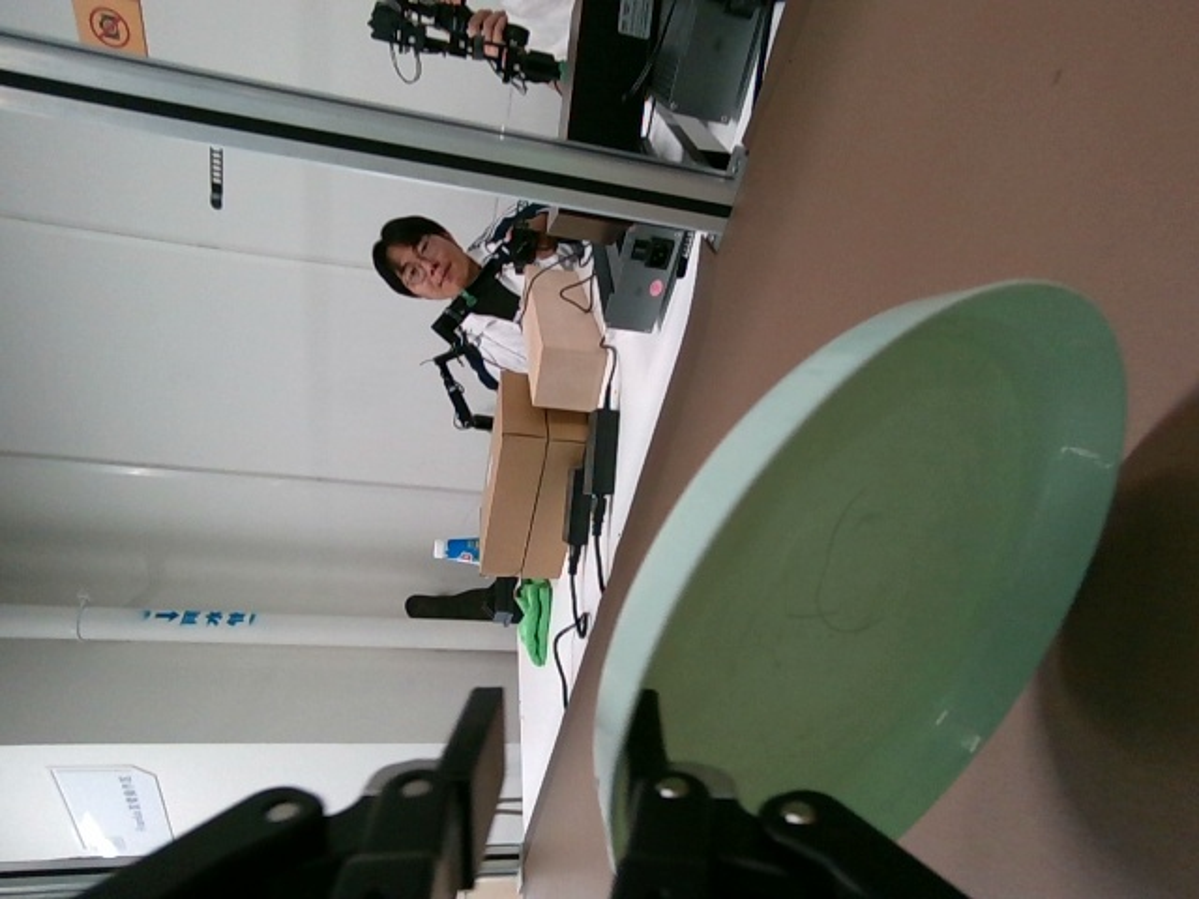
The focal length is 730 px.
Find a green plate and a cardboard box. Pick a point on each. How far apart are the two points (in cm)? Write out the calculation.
Green plate: at (851, 594), depth ≈ 19.5 cm
Cardboard box: at (538, 444), depth ≈ 100.4 cm
Difference across the image ≈ 16.8 cm
Depth difference = 100.4 - 19.5 = 80.9 cm
Total distance = √(difference across the image² + depth difference²) = √(16.8² + 80.9²) = 82.6 cm
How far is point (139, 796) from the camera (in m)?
2.494
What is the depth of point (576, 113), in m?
0.657
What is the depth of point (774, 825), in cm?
10.6
